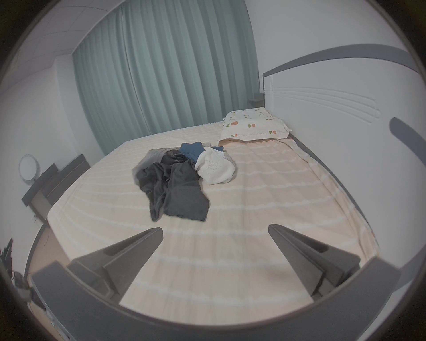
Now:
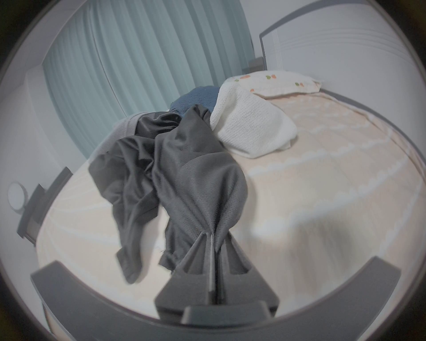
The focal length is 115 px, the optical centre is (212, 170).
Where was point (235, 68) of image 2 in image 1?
[242, 97]
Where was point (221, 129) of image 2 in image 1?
[198, 171]
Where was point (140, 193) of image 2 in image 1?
[162, 191]
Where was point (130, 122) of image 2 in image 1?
[159, 154]
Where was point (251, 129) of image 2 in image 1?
[209, 173]
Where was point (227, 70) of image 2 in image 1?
[234, 97]
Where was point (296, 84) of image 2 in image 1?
[270, 132]
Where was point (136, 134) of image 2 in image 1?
[162, 162]
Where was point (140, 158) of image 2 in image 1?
[164, 175]
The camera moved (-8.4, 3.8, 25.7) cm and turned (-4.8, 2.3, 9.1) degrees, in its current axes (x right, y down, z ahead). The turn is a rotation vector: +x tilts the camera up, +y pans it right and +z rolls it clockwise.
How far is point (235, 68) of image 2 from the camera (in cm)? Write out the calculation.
Same point in image 1: (242, 97)
Lens distortion: too large to triangulate
Depth by eye ≈ 101.8 cm
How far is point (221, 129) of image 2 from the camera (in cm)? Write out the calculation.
Same point in image 1: (198, 171)
Lens distortion: small
With the camera's turn undone = (198, 171) rotated by (4.8, -2.3, -9.1) degrees = (193, 164)
Shift in y = 164 − 129 = 35 px
Pixels from centre = 164 − 170 = -6 px
Depth = (focal length × move down − pixels from centre × move ahead) ÷ shift = (115 × 3.8 − (-6) × 25.7) ÷ 35 = (437 − (-154.2)) ÷ 35 = 591.2 ÷ 35 = 16.9 cm
